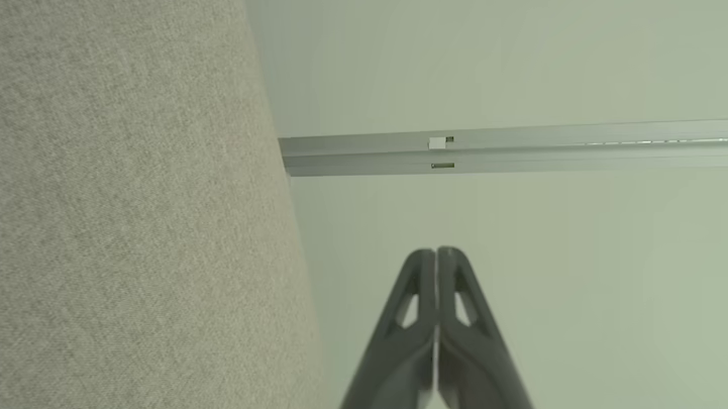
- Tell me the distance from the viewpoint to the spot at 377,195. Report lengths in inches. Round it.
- Roughly 30in from the viewpoint.
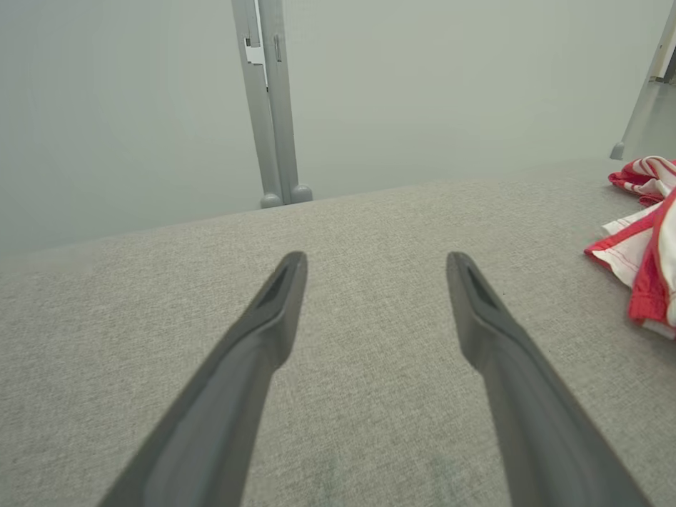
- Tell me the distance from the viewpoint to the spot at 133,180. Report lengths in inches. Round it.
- Roughly 24in from the viewpoint.
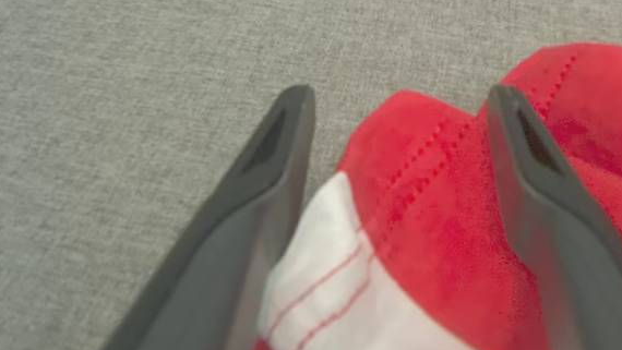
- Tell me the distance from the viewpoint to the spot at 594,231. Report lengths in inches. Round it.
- Roughly 3in from the viewpoint.
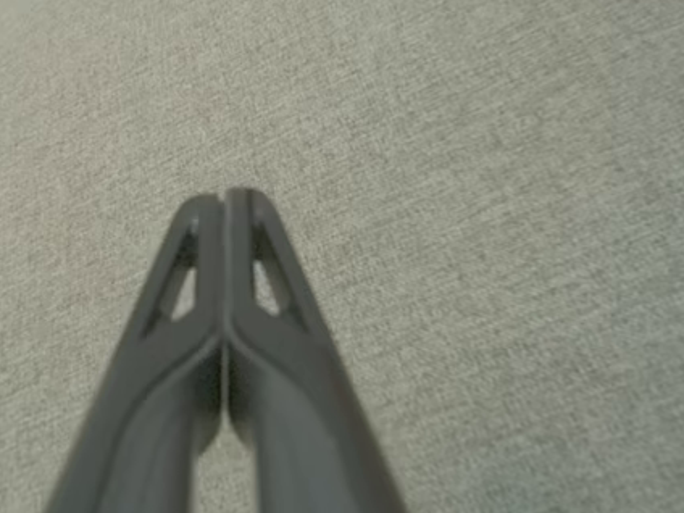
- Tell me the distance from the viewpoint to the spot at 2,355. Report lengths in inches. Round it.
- Roughly 9in from the viewpoint.
